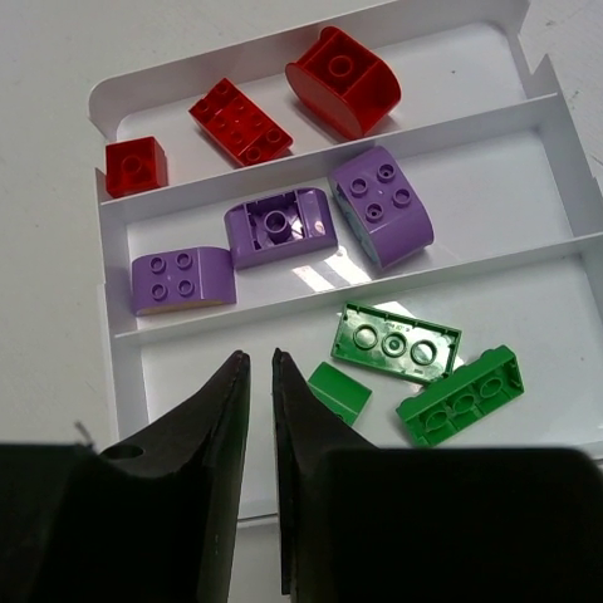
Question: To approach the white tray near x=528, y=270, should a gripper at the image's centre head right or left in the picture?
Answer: right

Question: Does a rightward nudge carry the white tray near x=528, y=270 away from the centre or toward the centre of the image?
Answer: away from the centre

